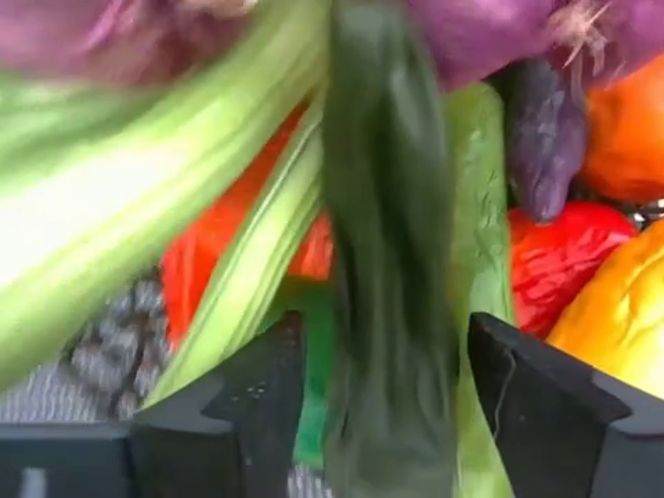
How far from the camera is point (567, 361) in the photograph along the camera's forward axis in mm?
75

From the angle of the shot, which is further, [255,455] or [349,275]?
[349,275]

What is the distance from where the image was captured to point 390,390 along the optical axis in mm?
114

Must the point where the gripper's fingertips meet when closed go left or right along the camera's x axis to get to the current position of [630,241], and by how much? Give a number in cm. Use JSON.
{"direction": "right", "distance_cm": 9.0}

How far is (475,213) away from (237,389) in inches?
4.20

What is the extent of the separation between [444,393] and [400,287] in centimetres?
3.1

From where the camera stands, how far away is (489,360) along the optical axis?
0.092 metres

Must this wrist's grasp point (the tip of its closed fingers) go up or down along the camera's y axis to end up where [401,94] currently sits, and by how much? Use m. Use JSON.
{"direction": "up", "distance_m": 0.054}

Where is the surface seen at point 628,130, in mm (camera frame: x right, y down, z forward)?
(110, -44, 161)

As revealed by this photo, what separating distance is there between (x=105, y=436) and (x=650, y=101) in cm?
19.0

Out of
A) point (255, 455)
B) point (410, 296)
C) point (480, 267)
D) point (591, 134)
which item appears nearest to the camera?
point (255, 455)

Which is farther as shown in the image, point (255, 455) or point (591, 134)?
point (591, 134)

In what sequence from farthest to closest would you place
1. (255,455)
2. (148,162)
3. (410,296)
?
(410,296) → (148,162) → (255,455)

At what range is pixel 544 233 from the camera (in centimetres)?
18.0

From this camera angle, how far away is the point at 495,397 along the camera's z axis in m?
0.089

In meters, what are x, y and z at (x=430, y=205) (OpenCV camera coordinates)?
(0.024, -0.010, 0.107)

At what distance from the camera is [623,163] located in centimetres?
16.8

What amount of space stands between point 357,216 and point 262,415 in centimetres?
5.6

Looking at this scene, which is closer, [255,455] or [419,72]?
[255,455]

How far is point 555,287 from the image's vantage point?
172 millimetres

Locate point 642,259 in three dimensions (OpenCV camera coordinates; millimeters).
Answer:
(100, 3, 139)

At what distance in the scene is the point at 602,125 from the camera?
0.167 metres

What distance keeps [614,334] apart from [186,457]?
0.430 feet

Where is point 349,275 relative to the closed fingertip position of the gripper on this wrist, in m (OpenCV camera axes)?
(-0.011, -0.013, 0.006)

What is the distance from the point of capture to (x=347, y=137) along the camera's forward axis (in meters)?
0.105

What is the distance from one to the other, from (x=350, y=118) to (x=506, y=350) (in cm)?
6.1

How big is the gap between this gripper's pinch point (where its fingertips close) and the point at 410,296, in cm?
1.0
